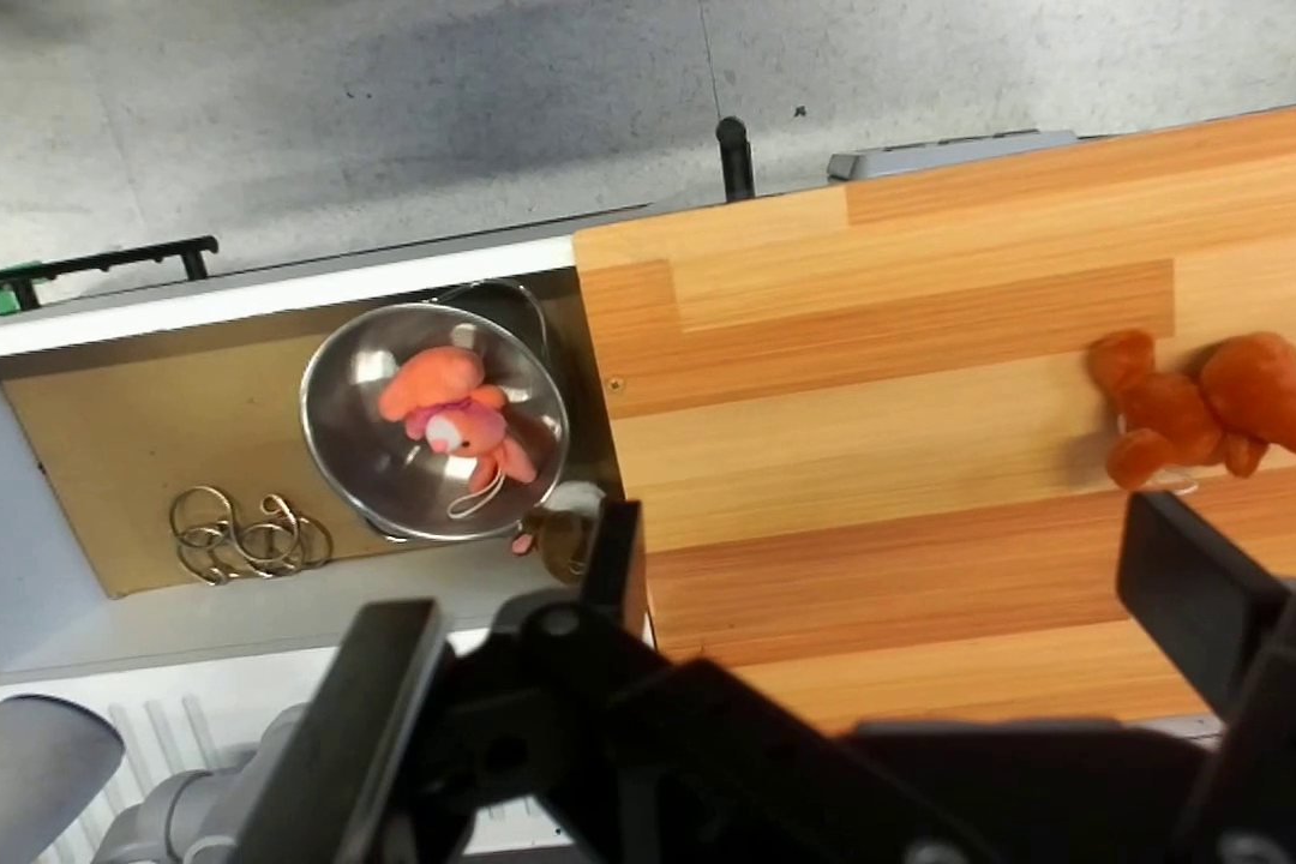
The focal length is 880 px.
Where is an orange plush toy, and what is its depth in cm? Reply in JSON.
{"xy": [1209, 418], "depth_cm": 31.5}
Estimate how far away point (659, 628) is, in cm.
38.5
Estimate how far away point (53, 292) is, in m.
0.806
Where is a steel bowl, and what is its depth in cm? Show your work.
Position in the image: (393, 478)
Edge pixels: (350, 504), (517, 337)
Apparent size = √((517 - 350)² + (504 - 337)²) = 236 px
Physical size ≈ 11.4 cm
Depth = focal length · physical size / apparent size = 880 · 11.4 / 236 = 42.5 cm
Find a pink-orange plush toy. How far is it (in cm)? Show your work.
Position in the image: (436, 397)
Edge pixels: (403, 363), (536, 476)
Apparent size = √((536 - 403)² + (476 - 363)²) = 175 px
Physical size ≈ 8.3 cm
Depth = focal length · physical size / apparent size = 880 · 8.3 / 175 = 41.7 cm
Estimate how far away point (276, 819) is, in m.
0.079
